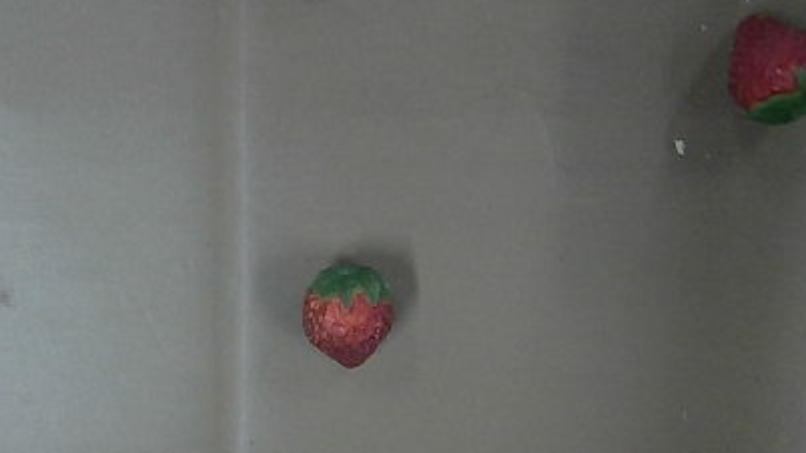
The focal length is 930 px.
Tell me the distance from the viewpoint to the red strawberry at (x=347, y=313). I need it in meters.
Roughly 0.315 m from the viewpoint.

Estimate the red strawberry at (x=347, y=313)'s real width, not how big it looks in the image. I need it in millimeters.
It's about 31 mm across.

